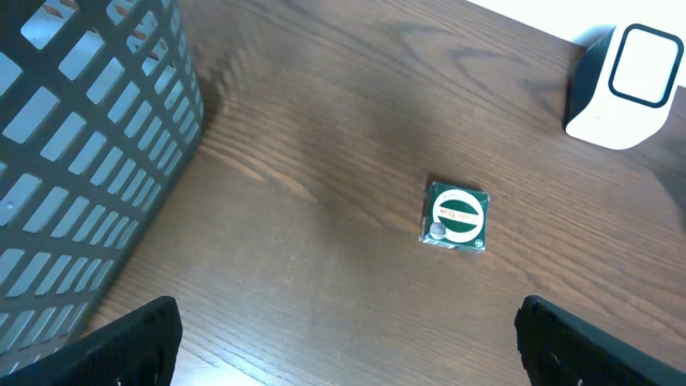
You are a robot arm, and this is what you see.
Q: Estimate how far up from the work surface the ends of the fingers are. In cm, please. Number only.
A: 26.7
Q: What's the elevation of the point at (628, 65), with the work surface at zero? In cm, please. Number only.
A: 7.6
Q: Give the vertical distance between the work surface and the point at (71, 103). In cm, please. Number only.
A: 20.4
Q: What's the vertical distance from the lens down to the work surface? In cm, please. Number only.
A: 36.7
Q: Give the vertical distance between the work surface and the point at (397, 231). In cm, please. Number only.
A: 0.0
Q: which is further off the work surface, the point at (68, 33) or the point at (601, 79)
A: point at (68, 33)
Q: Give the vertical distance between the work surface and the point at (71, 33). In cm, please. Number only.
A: 22.9
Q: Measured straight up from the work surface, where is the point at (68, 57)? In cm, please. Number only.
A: 22.2
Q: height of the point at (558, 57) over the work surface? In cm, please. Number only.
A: 0.0
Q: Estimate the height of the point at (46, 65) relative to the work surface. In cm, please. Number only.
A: 22.9
